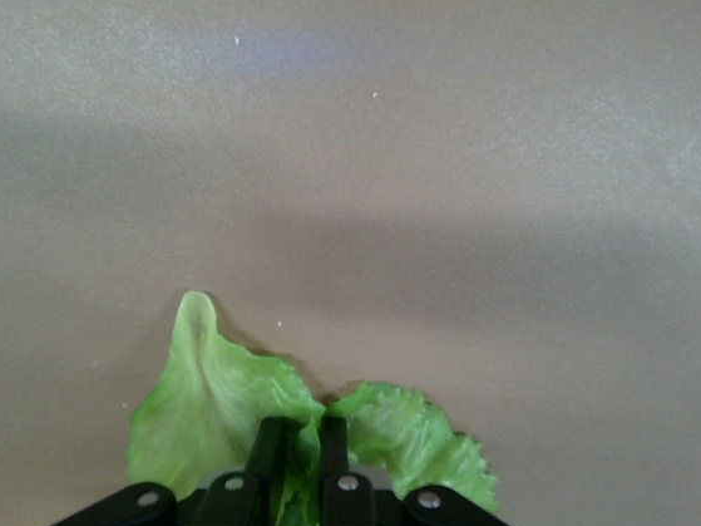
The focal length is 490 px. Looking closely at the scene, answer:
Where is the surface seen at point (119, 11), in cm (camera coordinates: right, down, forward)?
(-6.2, -6.8, 12.9)

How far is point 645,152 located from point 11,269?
0.628ft

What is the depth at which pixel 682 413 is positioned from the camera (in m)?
0.163

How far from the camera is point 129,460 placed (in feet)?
0.502

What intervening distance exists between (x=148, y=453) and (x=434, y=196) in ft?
0.394

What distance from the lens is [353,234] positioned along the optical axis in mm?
145

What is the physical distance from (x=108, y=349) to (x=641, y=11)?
0.602ft

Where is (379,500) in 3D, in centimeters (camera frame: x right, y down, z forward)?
(0.7, 5.8, 11.7)

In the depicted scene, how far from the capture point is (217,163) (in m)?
0.139

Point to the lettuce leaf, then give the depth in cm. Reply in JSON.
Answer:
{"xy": [215, 394], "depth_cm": 14.8}

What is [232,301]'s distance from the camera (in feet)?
0.483

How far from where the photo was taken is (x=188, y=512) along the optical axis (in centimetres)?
11.1

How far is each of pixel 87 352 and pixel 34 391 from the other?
0.075 feet

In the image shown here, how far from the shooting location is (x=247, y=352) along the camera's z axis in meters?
0.149

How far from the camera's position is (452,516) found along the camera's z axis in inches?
4.07

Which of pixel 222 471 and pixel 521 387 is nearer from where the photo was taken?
pixel 222 471
